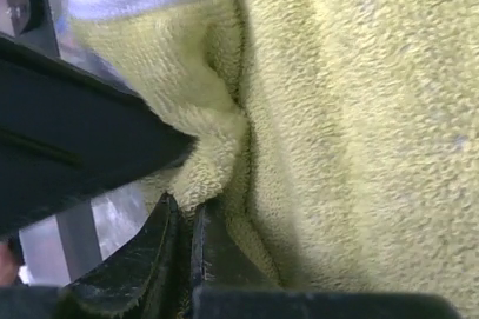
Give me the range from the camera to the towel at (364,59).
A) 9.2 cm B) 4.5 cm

A

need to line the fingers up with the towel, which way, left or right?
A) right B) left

A

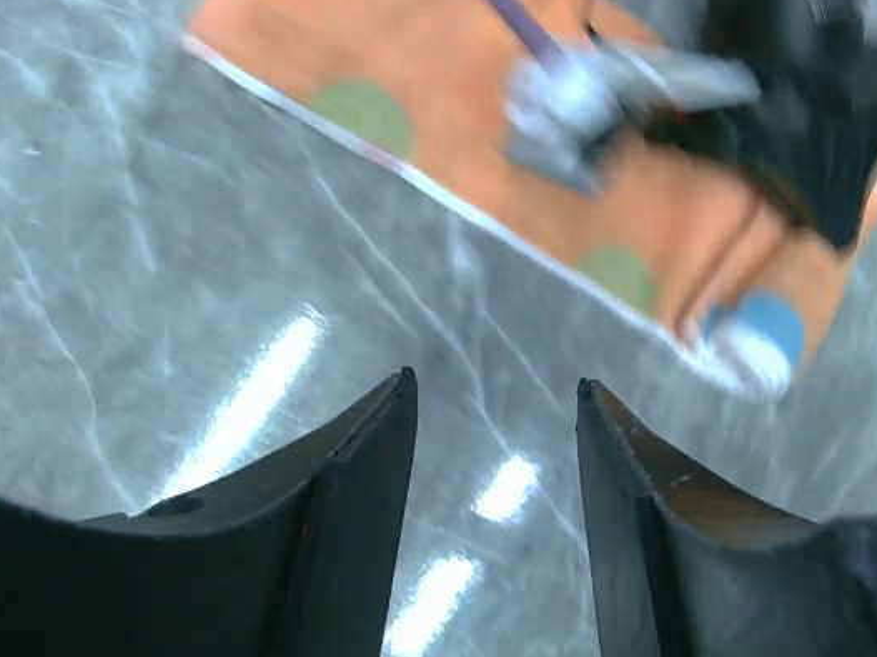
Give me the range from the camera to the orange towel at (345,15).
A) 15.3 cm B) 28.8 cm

B

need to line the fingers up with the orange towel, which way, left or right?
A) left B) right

A

